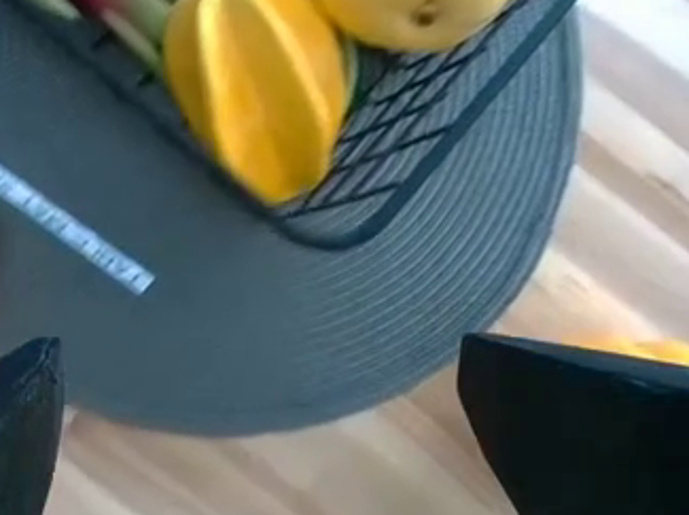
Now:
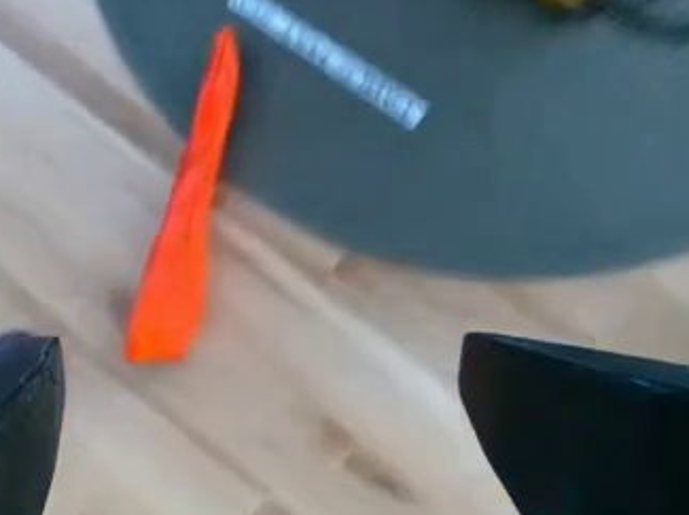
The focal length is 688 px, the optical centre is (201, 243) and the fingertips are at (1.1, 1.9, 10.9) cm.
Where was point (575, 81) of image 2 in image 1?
[271, 266]
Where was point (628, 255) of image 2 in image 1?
[318, 413]
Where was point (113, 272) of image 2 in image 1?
out of view
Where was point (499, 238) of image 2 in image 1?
[212, 397]
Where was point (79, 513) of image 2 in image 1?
out of view
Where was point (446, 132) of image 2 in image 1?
[166, 301]
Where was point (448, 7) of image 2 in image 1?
[169, 196]
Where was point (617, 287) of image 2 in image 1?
[309, 442]
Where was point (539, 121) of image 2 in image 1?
[244, 297]
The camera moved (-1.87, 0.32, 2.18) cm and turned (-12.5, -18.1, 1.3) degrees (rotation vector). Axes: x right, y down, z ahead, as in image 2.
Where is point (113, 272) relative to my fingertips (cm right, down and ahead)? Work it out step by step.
Same point in image 1: out of view, so can't triangulate
Depth by eye ~ 32.7 cm
Right of the camera = (x - centre x) * depth / focal length = (113 - 201) * 32.7 / 688 = -4.2 cm
Down from the camera = (y - centre y) * depth / focal length = (272 - 243) * 32.7 / 688 = 1.4 cm
From the fingertips = (right, down, depth) - fingertips = (-4.2, 1.4, 32.7) - (1.1, 1.9, 10.9) = (-5.3, -0.5, 21.8) cm
Between the fingers? no
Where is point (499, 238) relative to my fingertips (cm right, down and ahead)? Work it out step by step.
Same point in image 1: (212, 397)
Lens distortion: small
With the camera's turn undone = (212, 397) rotated by (12.5, 18.1, -1.3) degrees = (438, 245)
Disparity in x = 438 - 499 = -61 px
Pixels from centre = 438 - 201 = 237 px
Depth = (focal length * move right - pixels from centre * move ahead) / disparity = (688 * (-1.87) - 237 * 2.18) / (-61) = (-1286.56 - 516.66) / (-61) = -1803.22 / (-61) = 29.6 cm
Right of the camera = (x - centre x) * depth / focal length = (499 - 201) * 29.6 / 688 = 12.8 cm
Down from the camera = (y - centre y) * depth / focal length = (238 - 243) * 29.6 / 688 = -0.2 cm
From the fingertips = (right, down, depth) - fingertips = (12.8, -0.2, 29.6) - (1.1, 1.9, 10.9) = (11.7, -2.1, 18.7) cm
Between the fingers? no
